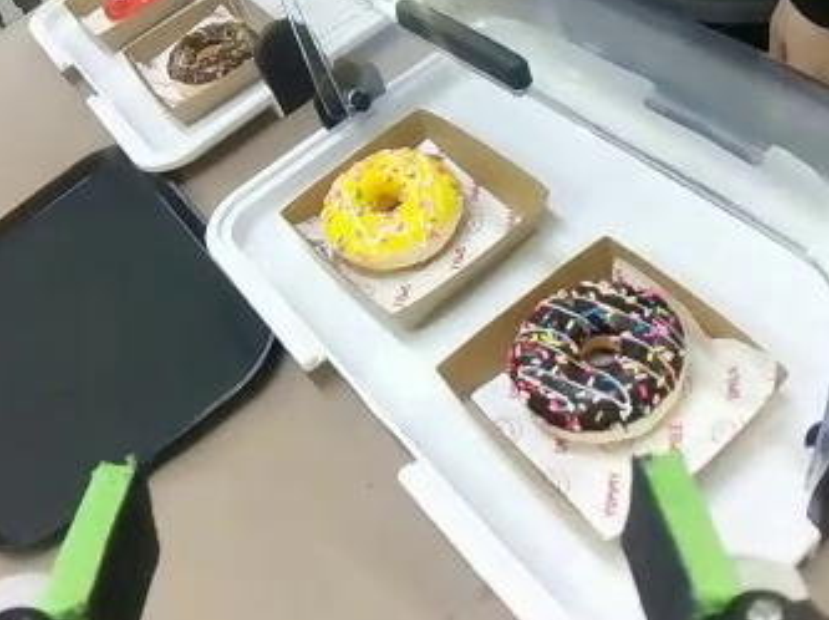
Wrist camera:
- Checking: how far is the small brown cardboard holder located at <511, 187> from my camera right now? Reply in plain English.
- It's 22.4 inches away.
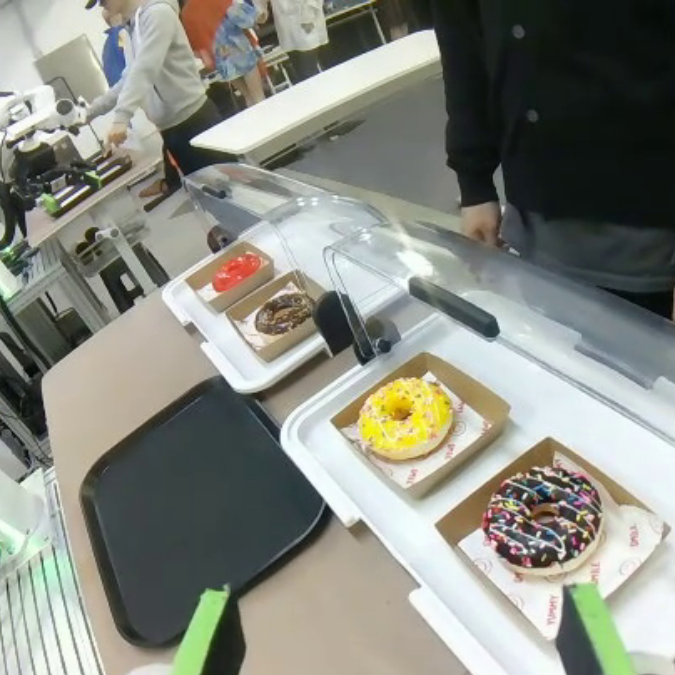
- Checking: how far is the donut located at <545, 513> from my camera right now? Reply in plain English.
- It's 17.4 inches away.
